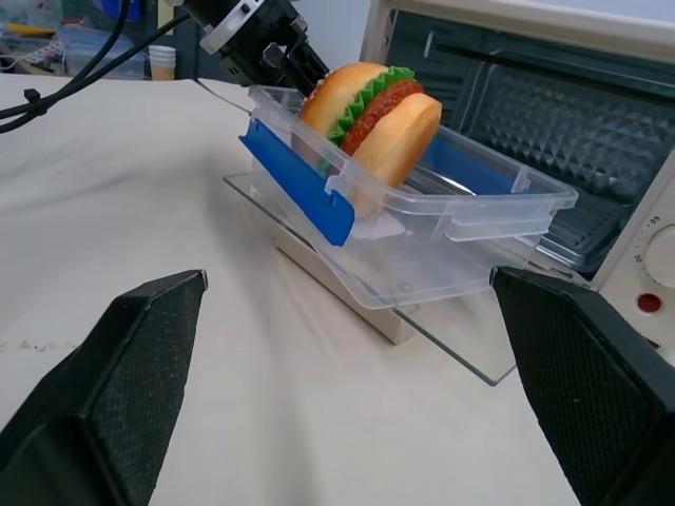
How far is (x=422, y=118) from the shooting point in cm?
26.3

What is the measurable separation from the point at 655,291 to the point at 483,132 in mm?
307

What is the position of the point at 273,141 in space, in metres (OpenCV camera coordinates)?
(-0.036, -0.068, 0.257)

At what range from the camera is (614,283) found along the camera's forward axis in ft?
0.869

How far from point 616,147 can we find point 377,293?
0.355 meters

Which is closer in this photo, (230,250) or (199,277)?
(199,277)

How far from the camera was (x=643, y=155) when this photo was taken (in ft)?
1.285

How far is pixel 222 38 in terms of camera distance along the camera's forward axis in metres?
0.275

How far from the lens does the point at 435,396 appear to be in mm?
207

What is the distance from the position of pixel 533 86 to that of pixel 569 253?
0.771 feet

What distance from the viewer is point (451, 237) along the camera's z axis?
7.92 inches

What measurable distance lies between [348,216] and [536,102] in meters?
0.370

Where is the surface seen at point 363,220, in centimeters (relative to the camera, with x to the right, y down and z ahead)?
(1.5, -1.5, 20.0)

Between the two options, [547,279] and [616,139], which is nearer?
[547,279]

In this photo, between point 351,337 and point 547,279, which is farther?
point 351,337

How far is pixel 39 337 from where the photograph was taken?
20.4cm

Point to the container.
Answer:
[422,211]

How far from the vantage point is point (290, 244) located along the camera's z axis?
0.295 meters
